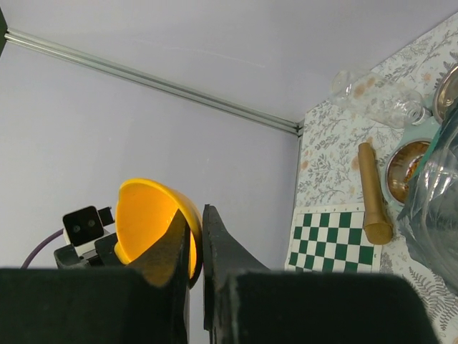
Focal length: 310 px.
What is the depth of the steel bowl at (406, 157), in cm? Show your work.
Real size ≈ 10.4 cm
Edge pixels: (390, 195), (414, 140)
Size in pixels = √((414 - 390)² + (195 - 140)²) = 60 px
Distance from the camera = focal length × real size / size in pixels = 310 × 10.4 / 60 = 53.7 cm
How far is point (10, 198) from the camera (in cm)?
79.2
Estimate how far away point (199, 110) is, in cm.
101.6
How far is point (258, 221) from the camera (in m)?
0.993
